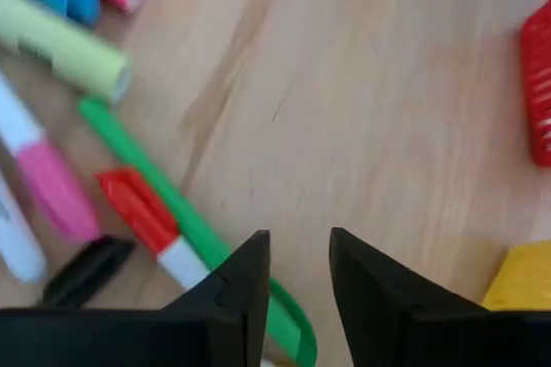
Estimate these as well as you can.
Query: Which way and how far, horizontally and vertically, to line the fingers up with the thin green marker at (155, 173), in metres? Positive means right and up.
Result: [-0.052, +0.016]
Query: Which way and how far, horizontally and vertically, to line the fingers up with the pink cap at (55, 194), in metres? Positive means right and up.
Result: [-0.081, +0.014]
Query: Give me the range from the camera to the pink cap at (55, 194). Report lengths in metres.
Result: 0.111
Query: What's the approach-axis offset to the thin green marker at (155, 173) from the fingertips, in metres?
Result: 0.022
